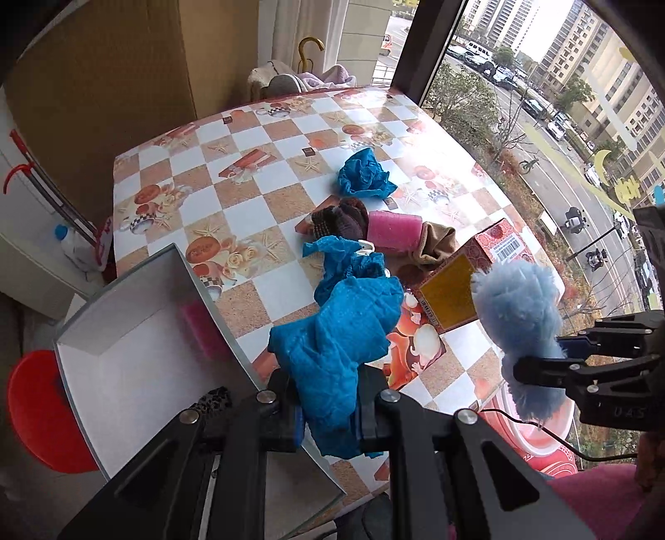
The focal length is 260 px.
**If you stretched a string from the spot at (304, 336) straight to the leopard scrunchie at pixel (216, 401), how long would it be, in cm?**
23.3 centimeters

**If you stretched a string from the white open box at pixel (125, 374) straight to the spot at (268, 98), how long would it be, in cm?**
69.5 centimeters

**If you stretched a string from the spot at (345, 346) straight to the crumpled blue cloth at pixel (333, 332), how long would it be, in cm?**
0.6 centimeters

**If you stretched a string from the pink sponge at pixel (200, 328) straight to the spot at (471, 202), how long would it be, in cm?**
52.3 centimeters

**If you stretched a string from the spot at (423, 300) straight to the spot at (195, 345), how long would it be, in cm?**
30.3 centimeters

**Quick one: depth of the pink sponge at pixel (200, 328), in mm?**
245 millimeters

